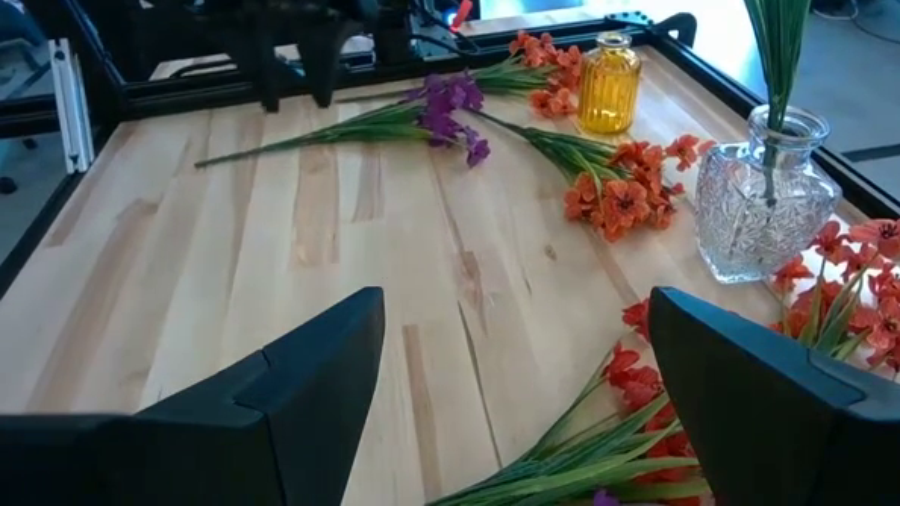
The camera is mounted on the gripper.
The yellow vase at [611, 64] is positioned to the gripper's right.
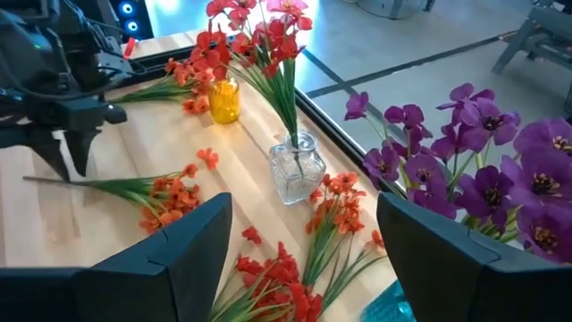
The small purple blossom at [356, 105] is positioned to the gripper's right.
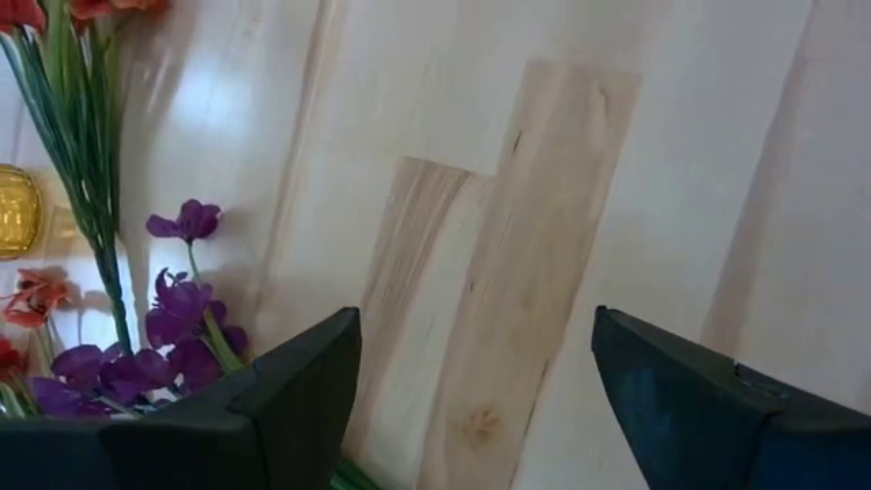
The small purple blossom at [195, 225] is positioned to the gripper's left.
